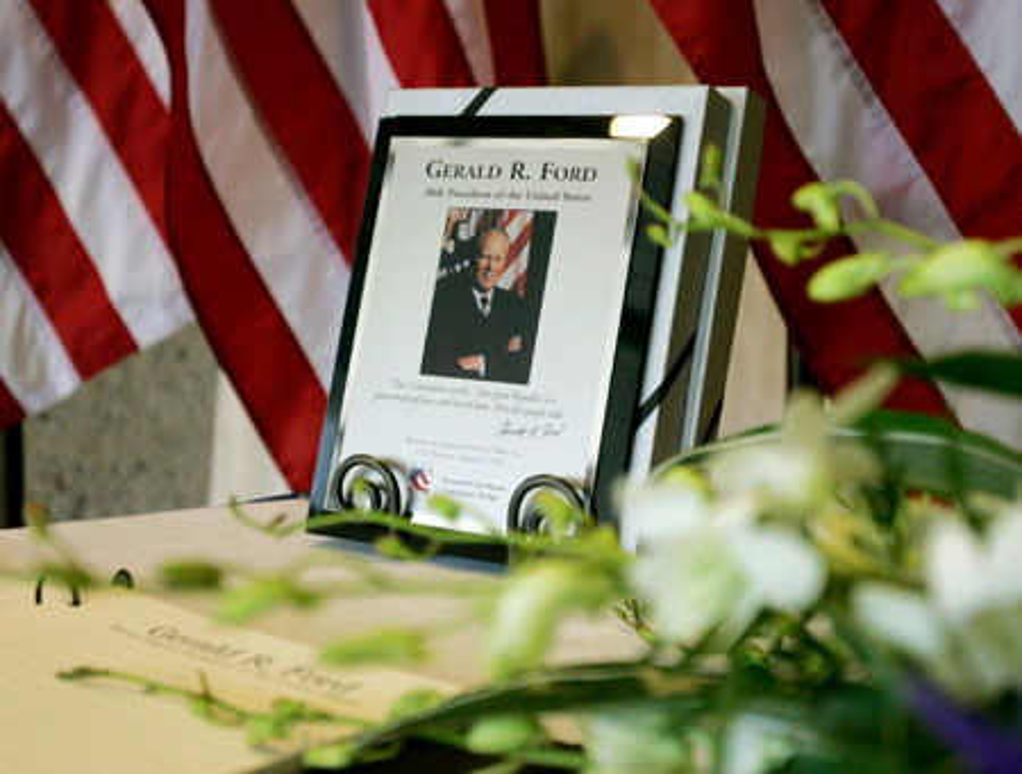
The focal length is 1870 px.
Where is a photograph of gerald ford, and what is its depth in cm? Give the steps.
Location: (489, 293)
Edge pixels: (468, 377), (507, 209)
Apparent span = sqrt((507 - 468)^2 + (377 - 209)^2) = 172 px
Actual span ≈ 10.6 cm
Depth = focal length * actual span / apparent span = 1870 * 10.6 / 172 = 115.2 cm
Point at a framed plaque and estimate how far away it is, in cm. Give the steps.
Location: (498, 312)
Edge pixels: (416, 520), (575, 116)
Apparent span = sqrt((575 - 416)^2 + (520 - 116)^2) = 434 px
Actual span ≈ 26.4 cm
Depth = focal length * actual span / apparent span = 1870 * 26.4 / 434 = 113.8 cm
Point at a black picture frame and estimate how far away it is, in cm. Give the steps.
Location: (537, 271)
Edge pixels: (364, 539), (600, 116)
Apparent span = sqrt((600 - 364)^2 + (539 - 116)^2) = 484 px
Actual span ≈ 29.3 cm
Depth = focal length * actual span / apparent span = 1870 * 29.3 / 484 = 113.2 cm
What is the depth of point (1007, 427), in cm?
128.4
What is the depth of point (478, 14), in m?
1.440
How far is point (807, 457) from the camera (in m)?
0.597
